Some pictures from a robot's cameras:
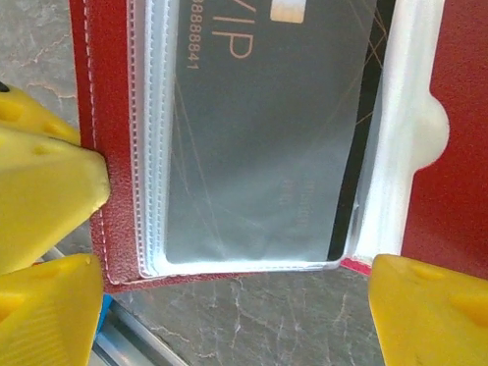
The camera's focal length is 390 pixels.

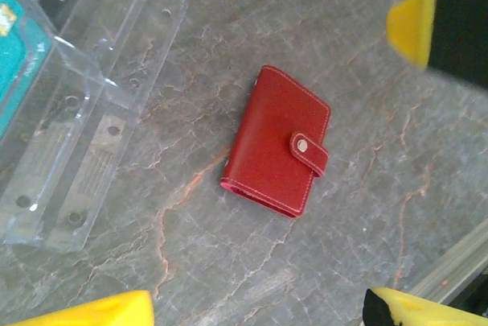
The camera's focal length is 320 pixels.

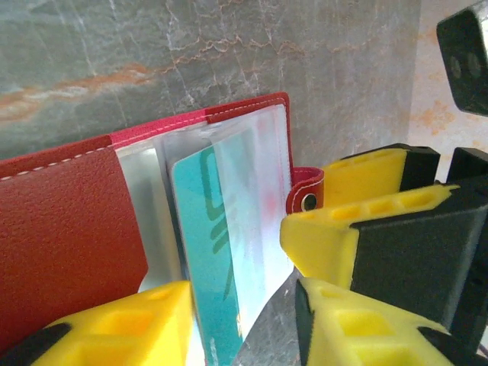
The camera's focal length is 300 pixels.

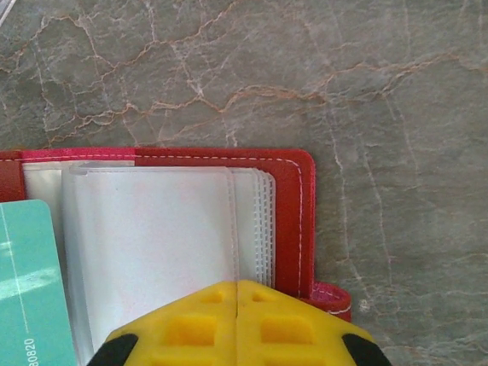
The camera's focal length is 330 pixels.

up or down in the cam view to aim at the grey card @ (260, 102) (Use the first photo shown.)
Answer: It's up.
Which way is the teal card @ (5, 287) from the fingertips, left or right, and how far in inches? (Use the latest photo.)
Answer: 2.7 inches to the left, approximately.
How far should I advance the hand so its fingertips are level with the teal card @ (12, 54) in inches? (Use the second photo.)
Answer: 3.1 inches ahead.
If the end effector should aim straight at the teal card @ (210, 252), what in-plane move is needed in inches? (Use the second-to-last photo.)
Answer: Just 0.5 inches to the left and 0.2 inches up.
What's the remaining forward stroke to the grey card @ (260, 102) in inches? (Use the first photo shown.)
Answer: The grey card @ (260, 102): 0.8 inches.
